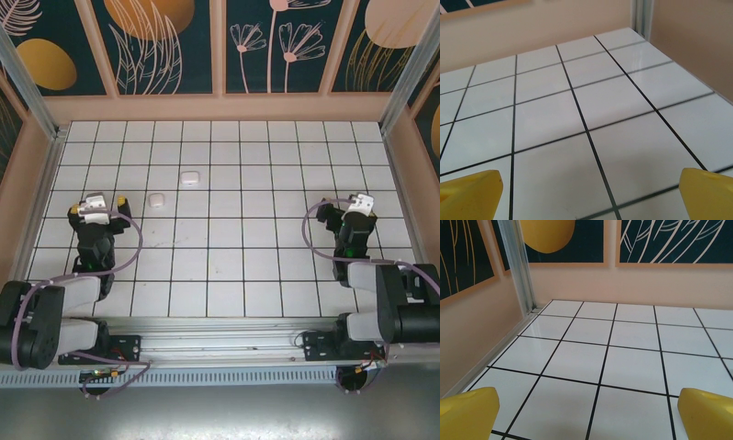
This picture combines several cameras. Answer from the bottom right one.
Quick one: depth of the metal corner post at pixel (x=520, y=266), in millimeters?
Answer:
Approx. 508 millimeters
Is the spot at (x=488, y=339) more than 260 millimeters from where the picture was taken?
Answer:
Yes
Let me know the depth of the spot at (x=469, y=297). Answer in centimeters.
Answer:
Approx. 37.3 centimeters
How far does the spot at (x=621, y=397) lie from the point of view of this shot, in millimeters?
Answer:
Approx. 259 millimeters
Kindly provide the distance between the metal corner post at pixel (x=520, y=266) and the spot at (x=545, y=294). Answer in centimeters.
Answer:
Approx. 10.6 centimeters
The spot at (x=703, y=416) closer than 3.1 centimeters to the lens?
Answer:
No
